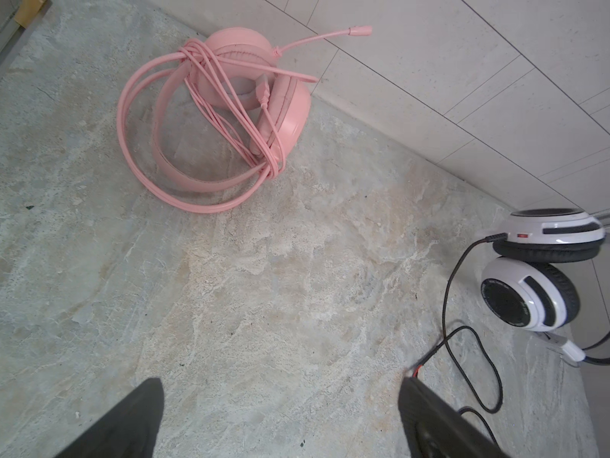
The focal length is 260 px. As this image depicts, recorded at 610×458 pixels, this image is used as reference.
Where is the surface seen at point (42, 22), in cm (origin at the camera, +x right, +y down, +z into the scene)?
(-30.6, -22.6, 28.4)

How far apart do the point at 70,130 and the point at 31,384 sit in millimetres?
237

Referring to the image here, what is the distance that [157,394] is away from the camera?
0.08 metres

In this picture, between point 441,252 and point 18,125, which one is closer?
point 18,125

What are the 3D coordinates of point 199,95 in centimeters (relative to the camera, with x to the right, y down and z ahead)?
(-14.3, -16.6, 33.8)

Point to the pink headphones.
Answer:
(229, 115)

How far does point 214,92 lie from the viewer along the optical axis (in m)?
0.32

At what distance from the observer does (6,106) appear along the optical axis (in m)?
0.24

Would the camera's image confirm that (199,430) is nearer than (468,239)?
Yes

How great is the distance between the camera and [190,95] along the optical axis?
34.9 cm

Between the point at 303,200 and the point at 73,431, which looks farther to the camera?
the point at 303,200

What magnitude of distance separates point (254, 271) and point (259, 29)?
1.147 feet

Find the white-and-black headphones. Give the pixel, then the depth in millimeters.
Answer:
(534,278), 367 millimeters

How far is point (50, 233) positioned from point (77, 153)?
0.284ft

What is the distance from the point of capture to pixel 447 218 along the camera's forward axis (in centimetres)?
55.3

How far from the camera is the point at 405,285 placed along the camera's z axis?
1.445 ft

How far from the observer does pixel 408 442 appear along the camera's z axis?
8.8 centimetres

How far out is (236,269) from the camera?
30.7 centimetres

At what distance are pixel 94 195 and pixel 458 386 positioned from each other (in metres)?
0.57
